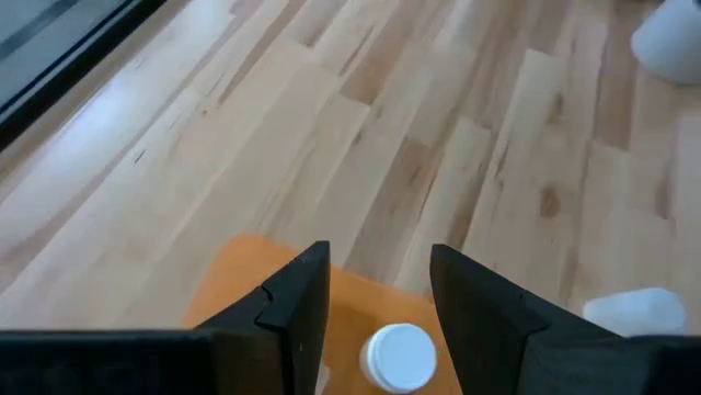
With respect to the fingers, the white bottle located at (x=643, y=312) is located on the right.
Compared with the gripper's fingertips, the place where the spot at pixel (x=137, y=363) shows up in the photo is lower.
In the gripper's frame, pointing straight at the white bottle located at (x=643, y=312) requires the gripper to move down.
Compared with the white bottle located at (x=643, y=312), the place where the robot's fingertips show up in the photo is higher.
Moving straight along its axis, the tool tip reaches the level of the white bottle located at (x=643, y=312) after 0.105m.
